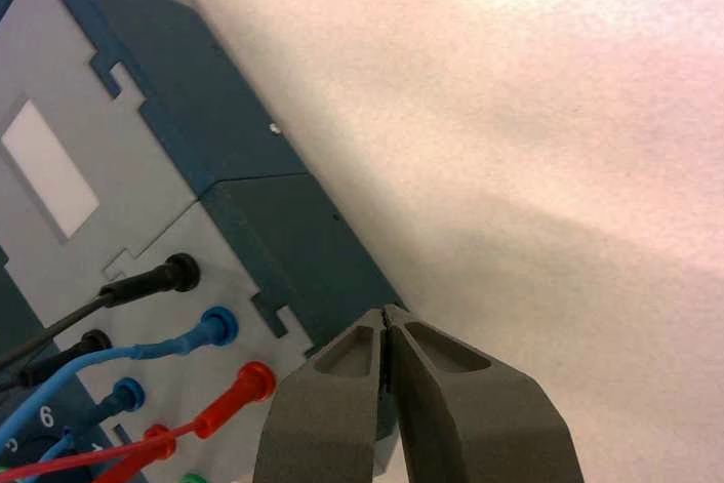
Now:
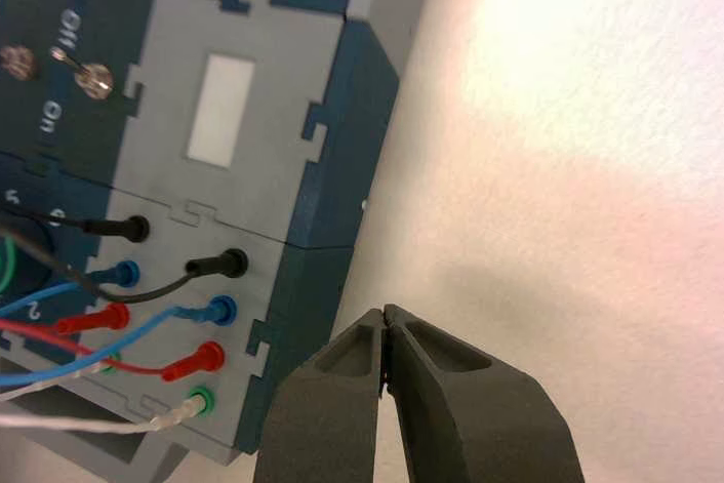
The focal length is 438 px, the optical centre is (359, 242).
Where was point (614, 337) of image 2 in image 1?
[560, 276]
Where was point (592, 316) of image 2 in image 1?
[533, 253]
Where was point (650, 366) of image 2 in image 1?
[604, 305]
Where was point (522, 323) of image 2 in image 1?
[455, 269]
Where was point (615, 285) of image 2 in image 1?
[558, 214]
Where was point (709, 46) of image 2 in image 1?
out of view
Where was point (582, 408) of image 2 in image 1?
[530, 358]
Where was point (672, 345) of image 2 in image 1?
[628, 278]
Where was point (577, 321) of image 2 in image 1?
[517, 261]
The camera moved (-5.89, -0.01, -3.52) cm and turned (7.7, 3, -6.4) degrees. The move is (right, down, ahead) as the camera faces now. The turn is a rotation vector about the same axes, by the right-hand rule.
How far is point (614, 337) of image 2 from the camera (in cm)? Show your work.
Match in image 1: (560, 276)
Lens distortion: small
With the camera's turn undone = (560, 276) rotated by (-7.7, -3, 6.4) degrees = (529, 356)
Parallax in x = 529 - 614 = -85 px
Pixels from centre = 529 - 359 = 170 px
Depth = (focal length · move right - pixels from centre · move ahead) / parallax = (438 · (-5.89) - 170 · (-3.52)) / (-85) = (-2579.82 - (-598.4)) / (-85) = -1981.42 / (-85) = 23.3 cm
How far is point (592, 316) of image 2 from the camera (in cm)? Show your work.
Match in image 1: (533, 253)
Lens distortion: small
With the camera's turn undone = (533, 253) rotated by (-7.7, -3, 6.4) degrees = (504, 330)
Parallax in x = 504 - 592 = -88 px
Pixels from centre = 504 - 359 = 145 px
Depth = (focal length · move right - pixels from centre · move ahead) / parallax = (438 · (-5.89) - 145 · (-3.52)) / (-88) = (-2579.82 - (-510.4)) / (-88) = -2069.42 / (-88) = 23.5 cm
